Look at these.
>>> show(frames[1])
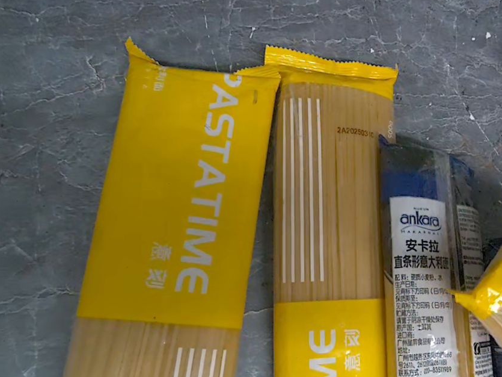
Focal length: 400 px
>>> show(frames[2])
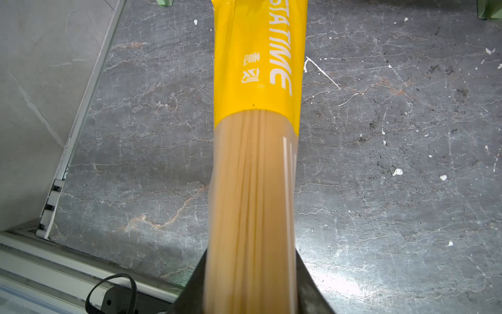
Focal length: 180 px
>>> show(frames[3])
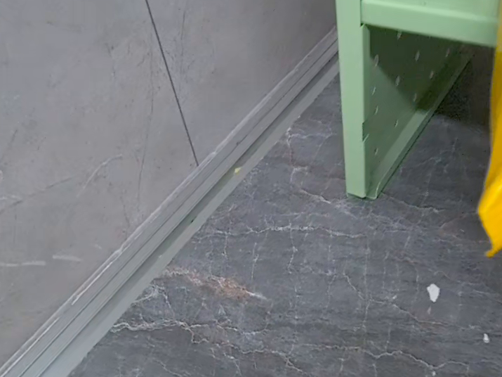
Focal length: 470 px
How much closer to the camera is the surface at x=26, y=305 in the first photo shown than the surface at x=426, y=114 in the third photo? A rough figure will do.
8cm
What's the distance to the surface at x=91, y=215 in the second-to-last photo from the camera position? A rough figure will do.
approximately 26cm
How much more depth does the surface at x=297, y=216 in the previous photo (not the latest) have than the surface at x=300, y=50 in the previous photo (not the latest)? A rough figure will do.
approximately 10cm
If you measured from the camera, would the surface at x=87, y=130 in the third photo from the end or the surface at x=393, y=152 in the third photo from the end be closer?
the surface at x=393, y=152 in the third photo from the end
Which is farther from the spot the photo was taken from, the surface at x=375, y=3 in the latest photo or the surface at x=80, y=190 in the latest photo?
the surface at x=80, y=190 in the latest photo
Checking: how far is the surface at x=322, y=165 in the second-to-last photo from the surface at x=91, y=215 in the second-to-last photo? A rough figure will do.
approximately 34cm
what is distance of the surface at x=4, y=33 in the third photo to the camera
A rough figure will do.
approximately 27cm
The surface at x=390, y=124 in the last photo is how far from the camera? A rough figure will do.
approximately 28cm
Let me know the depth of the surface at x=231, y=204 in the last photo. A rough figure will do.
approximately 32cm
